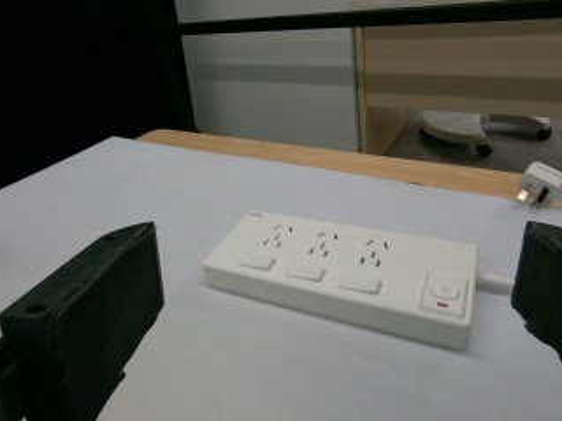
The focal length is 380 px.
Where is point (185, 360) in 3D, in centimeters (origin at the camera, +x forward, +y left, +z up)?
(27.7, 6.8, -10.7)

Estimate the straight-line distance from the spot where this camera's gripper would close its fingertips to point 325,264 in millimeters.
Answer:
196

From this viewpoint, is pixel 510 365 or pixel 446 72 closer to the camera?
pixel 510 365

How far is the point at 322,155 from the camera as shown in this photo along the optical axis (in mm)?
581

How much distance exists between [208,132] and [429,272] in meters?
1.875

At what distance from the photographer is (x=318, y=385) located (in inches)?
9.59

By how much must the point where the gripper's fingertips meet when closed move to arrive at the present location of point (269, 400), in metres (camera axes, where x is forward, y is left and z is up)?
(0.129, 0.022, -0.113)

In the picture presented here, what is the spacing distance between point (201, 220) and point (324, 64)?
1.289 metres

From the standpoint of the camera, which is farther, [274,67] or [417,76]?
[274,67]

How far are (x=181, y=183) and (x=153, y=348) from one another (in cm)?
27.3

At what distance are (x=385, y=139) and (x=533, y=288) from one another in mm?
1866

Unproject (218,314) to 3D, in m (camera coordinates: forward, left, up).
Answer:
(0.309, 0.049, -0.084)

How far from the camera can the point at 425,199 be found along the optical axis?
40.3 centimetres

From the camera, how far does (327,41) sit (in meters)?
1.489

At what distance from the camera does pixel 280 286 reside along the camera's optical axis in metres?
0.297

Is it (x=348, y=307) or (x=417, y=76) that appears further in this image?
(x=417, y=76)

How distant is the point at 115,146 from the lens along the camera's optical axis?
2.246ft

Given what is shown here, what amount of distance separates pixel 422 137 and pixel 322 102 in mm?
687

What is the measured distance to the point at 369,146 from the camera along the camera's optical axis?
5.522 feet

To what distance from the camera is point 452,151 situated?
1811mm

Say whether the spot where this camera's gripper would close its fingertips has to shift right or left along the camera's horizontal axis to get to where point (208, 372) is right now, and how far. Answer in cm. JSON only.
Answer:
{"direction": "left", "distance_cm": 6.5}

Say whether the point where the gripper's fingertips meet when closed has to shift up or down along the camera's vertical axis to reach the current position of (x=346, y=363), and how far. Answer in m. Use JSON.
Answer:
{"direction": "down", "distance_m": 0.096}

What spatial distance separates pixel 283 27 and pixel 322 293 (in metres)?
1.125

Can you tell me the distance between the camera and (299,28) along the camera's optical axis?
3.867ft

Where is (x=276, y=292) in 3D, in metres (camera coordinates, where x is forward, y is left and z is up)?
(0.302, 0.003, -0.064)

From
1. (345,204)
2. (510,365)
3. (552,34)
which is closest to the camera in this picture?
(510,365)

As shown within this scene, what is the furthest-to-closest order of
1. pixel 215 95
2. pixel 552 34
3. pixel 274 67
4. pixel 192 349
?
pixel 215 95, pixel 274 67, pixel 552 34, pixel 192 349
